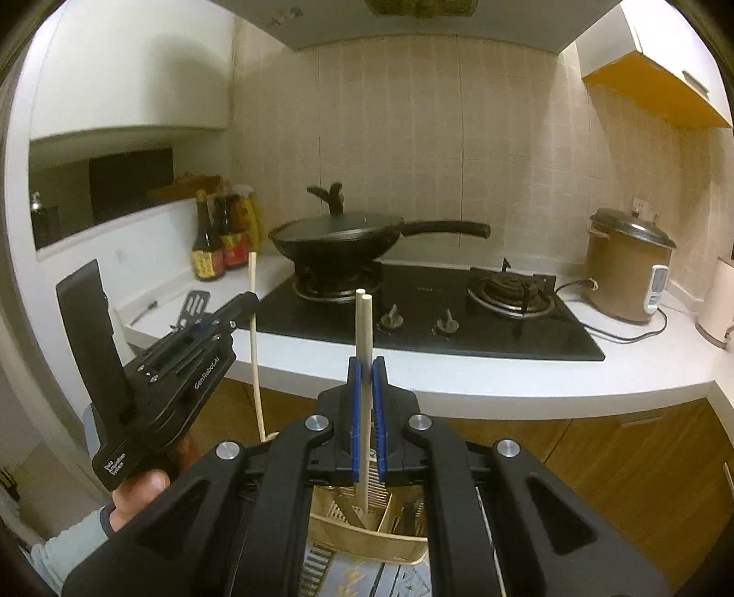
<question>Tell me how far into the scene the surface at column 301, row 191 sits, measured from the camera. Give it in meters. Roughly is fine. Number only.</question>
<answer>0.89</answer>
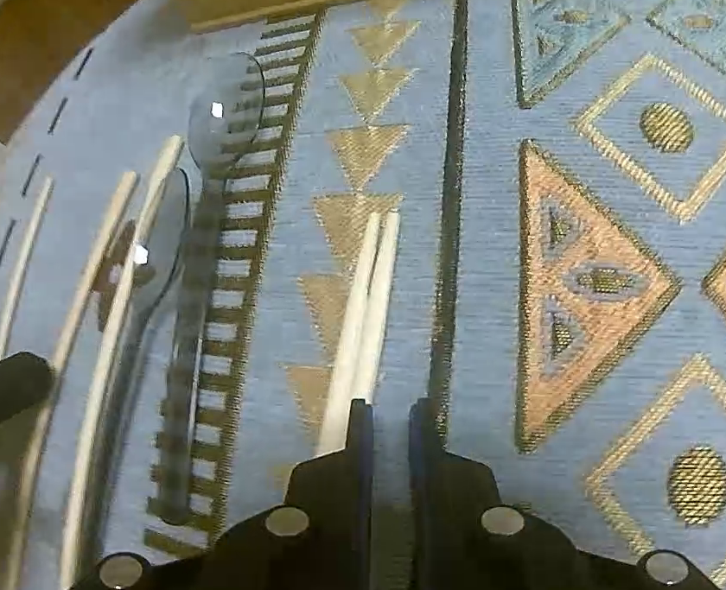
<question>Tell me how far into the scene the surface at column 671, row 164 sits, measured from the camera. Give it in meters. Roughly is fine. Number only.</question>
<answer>0.13</answer>
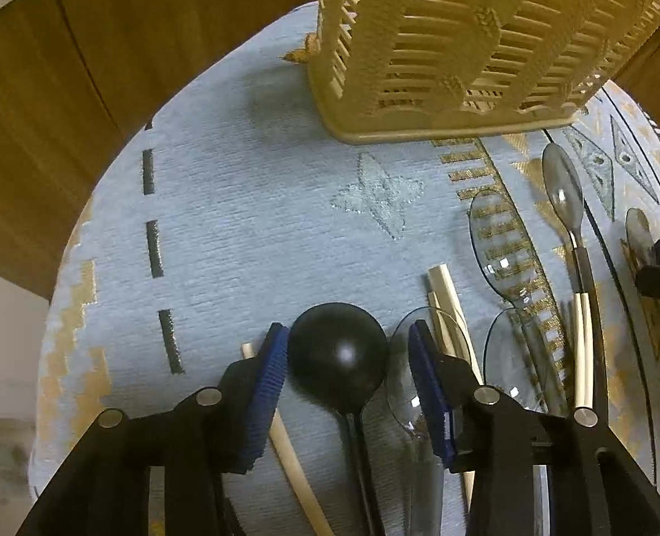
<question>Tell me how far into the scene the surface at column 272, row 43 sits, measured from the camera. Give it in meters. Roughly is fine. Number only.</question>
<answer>0.18</answer>
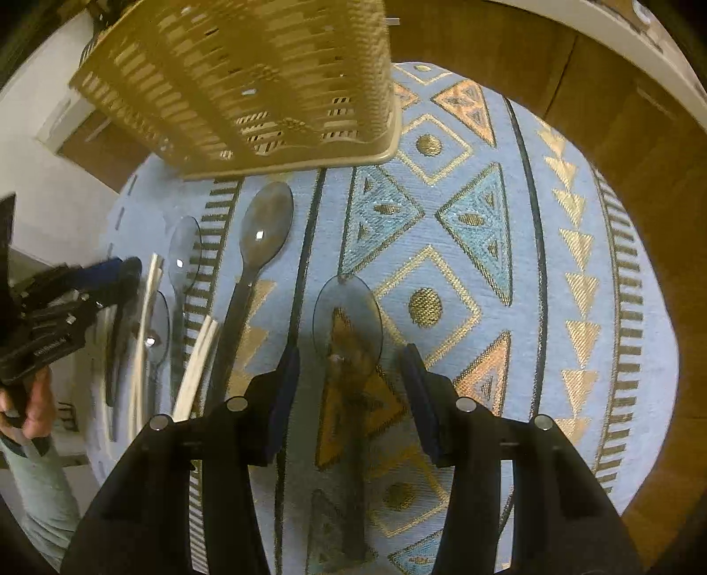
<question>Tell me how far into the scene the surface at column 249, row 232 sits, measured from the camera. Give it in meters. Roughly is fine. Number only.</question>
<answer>0.16</answer>
